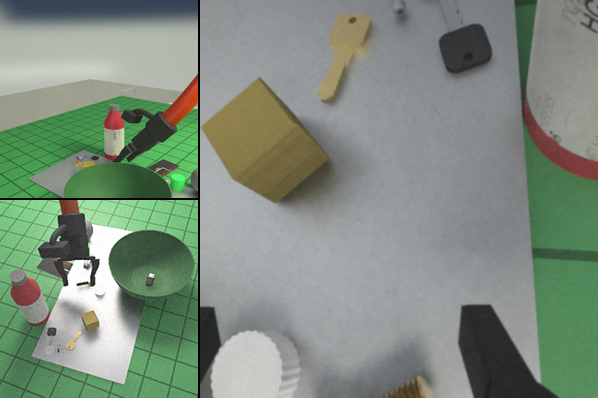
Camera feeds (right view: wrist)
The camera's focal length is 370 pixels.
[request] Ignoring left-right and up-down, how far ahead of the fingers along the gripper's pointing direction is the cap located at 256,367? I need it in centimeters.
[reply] 2.0 cm in the pointing direction.
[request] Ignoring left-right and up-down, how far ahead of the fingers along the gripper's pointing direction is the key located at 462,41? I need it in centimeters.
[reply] 9.1 cm in the pointing direction.
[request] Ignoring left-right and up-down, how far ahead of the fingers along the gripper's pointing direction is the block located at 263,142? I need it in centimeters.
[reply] 5.4 cm in the pointing direction.
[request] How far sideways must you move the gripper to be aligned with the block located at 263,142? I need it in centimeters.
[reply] Roughly 3.1 cm to the left.
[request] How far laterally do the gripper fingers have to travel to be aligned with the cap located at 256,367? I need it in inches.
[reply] 1.3 in to the left, roughly.
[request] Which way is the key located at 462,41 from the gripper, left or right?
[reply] right
